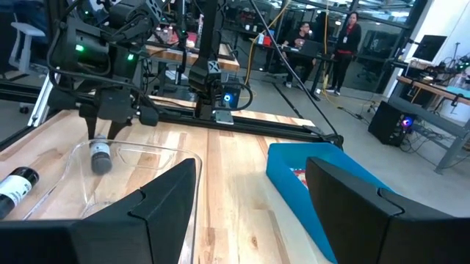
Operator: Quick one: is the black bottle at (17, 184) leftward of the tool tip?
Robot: Yes
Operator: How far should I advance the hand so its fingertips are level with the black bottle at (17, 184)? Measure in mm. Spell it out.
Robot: One hundred eighty-four millimetres
